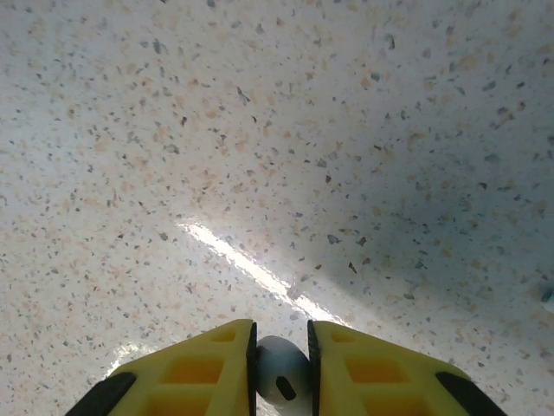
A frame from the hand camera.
Which sits closer to the camera, pixel <208, 74> or the white earbud at pixel <281, 377>, in this frame?
the white earbud at pixel <281, 377>

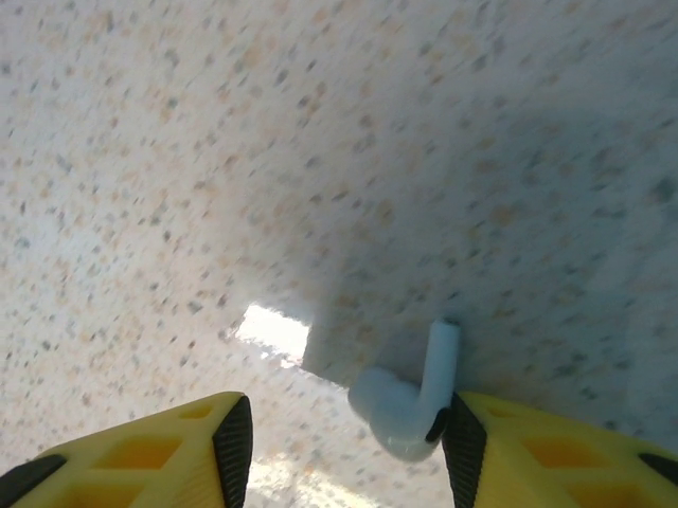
Which sits closer to the camera, pixel <102, 348> or pixel <399, 79>, in this frame?
pixel <399, 79>

